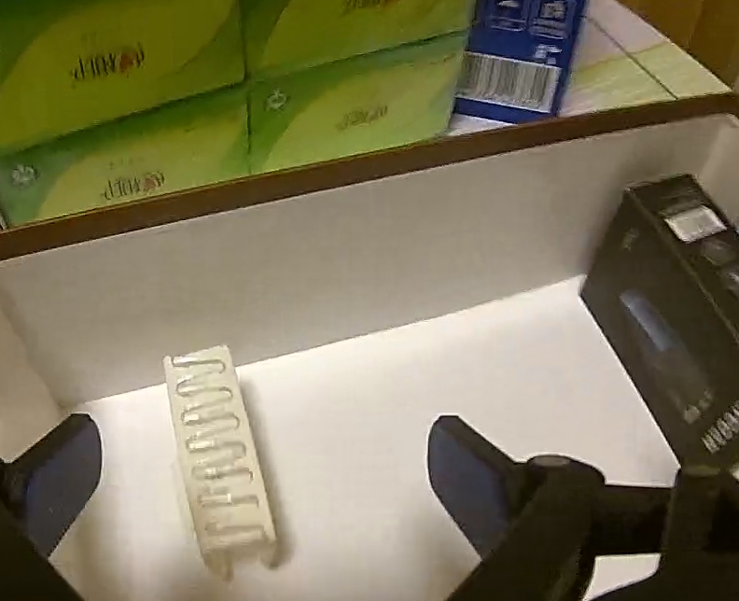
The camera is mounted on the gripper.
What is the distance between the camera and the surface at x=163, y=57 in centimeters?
28.5
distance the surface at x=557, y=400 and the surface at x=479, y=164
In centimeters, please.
12.6
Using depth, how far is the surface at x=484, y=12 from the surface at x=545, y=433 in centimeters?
24.3
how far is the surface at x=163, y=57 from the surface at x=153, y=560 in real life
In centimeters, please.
21.7
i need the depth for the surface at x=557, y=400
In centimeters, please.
32.5
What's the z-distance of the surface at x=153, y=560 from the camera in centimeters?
26.2
